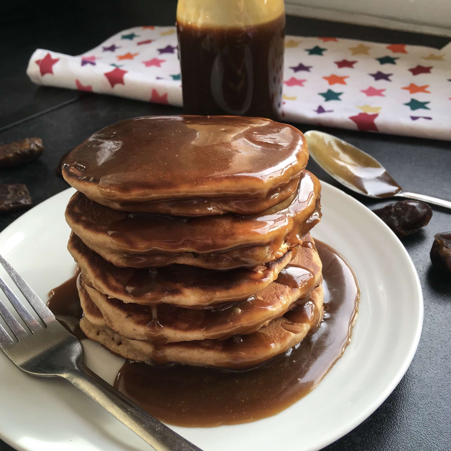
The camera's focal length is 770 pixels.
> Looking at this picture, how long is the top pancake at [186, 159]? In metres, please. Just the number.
0.103
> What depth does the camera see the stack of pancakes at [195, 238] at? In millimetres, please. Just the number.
305
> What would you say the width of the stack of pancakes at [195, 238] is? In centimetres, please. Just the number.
12.1
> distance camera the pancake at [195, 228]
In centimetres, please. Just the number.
30.8
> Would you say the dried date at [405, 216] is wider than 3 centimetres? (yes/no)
No
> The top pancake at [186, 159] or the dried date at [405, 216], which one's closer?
top pancake
